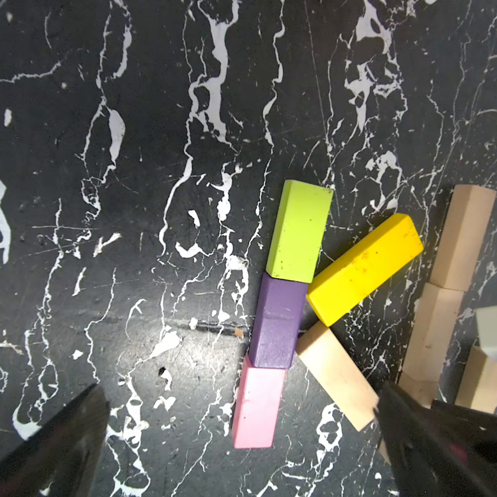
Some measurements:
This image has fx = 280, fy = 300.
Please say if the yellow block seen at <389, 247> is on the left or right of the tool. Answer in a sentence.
The yellow block seen at <389, 247> lies to the gripper's right.
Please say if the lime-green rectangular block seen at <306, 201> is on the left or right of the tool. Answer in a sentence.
The lime-green rectangular block seen at <306, 201> lies to the gripper's right.
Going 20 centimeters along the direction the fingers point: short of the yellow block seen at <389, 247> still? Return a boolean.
False
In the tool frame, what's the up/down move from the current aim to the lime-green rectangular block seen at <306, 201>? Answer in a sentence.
The vertical component of the lime-green rectangular block seen at <306, 201>'s offset from the gripper axis, in the wrist image, is 3.0 centimeters up.
